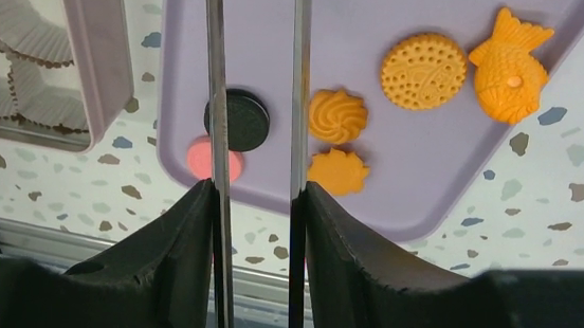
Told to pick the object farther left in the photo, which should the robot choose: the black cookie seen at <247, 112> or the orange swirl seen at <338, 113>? the black cookie
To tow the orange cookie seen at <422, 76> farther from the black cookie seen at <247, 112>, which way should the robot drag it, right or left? right
